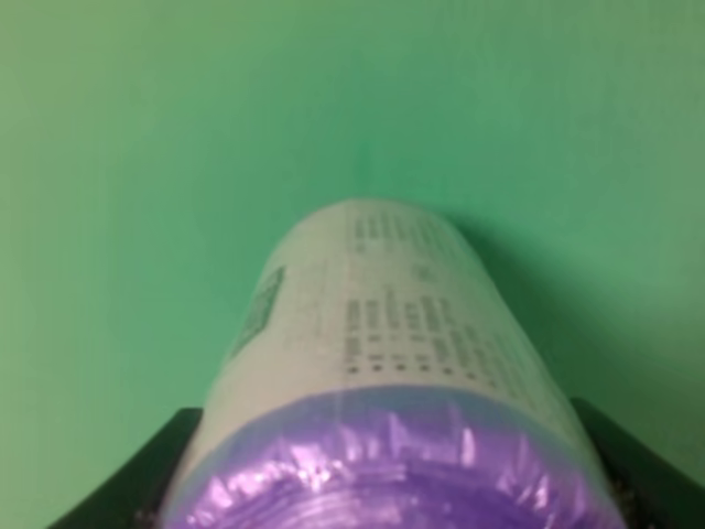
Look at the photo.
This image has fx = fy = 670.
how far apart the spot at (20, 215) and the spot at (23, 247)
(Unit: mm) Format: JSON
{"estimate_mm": 9}
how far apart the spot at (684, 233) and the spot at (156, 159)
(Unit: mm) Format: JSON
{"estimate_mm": 146}
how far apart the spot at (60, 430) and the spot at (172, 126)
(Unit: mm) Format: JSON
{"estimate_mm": 103}
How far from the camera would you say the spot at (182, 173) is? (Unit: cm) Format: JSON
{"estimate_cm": 18.2}
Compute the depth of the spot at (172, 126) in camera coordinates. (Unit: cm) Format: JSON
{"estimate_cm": 17.7}
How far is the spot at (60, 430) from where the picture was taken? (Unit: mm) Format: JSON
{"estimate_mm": 209}
